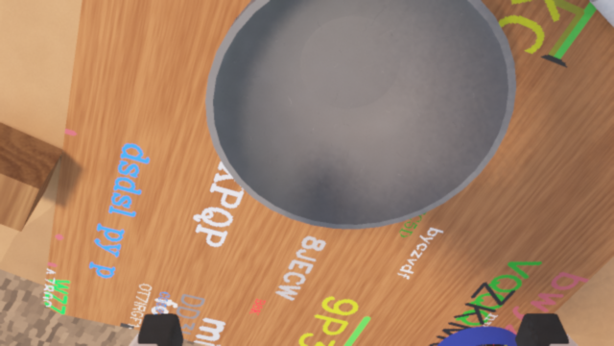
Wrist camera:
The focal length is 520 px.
I'm wondering how far the surface at (274, 206) is from the cube @ (23, 174).

12.7 centimeters.

Let me know the depth of the bowl @ (359, 105).

26.5 centimeters.

Is the cube @ (23, 174) at a shallower depth than the surface at (349, 265)?

Yes.

distance camera the surface at (192, 323)

37.7 centimeters.

From the camera's point of view, is the surface at (212, 59) or the surface at (557, 170) farther away?

The surface at (557, 170).

Distance of the surface at (274, 206) from the lens?

24.2 centimeters.

Depth of the surface at (221, 128) from the viewer?

22.3 centimeters.

If I'm looking through this camera, how far away is the surface at (568, 206)?

31.4 centimeters.

